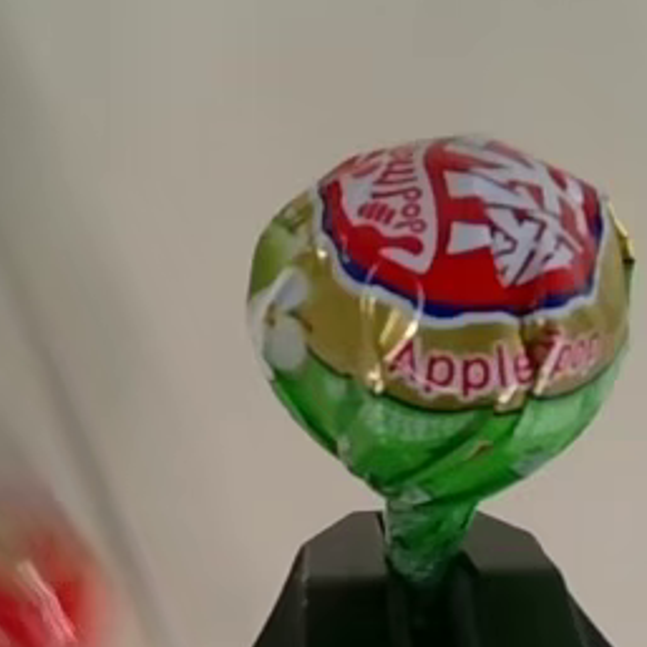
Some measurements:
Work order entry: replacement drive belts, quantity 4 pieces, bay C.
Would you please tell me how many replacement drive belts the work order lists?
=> The work order lists 4 pieces.
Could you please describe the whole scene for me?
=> A wrapped lollipop with a green, gold and red wrapper stands upright against a plain, pale background. Dark gripper jaws are at the bottom of the view, around the base of the wrapper. A blurry red object is visible in the lower left corner.
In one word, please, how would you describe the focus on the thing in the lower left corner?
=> Blurry
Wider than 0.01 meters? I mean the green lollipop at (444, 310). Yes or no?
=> yes
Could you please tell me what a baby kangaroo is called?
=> A baby kangaroo is called a joey.
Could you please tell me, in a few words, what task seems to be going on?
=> Picking up a wrapped lollipop
